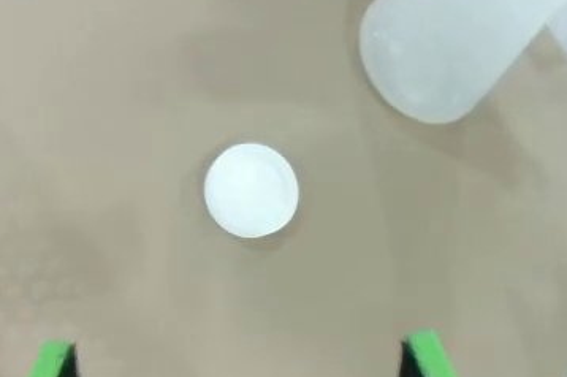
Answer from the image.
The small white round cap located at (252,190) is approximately 55 millimetres in width.
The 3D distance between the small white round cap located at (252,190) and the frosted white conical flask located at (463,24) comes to 165 millimetres.
